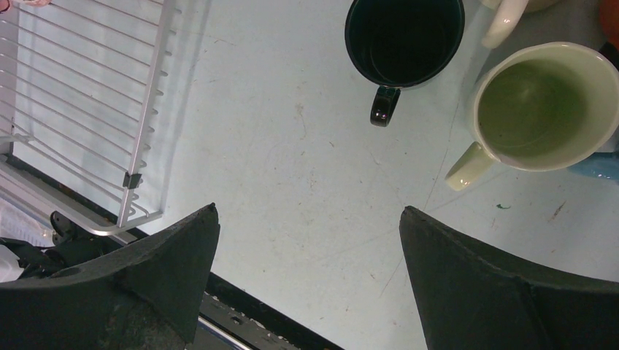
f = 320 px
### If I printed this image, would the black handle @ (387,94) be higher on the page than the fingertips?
Yes.

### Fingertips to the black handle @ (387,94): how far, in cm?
15.6 centimeters.

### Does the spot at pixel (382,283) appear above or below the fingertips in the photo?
Below.

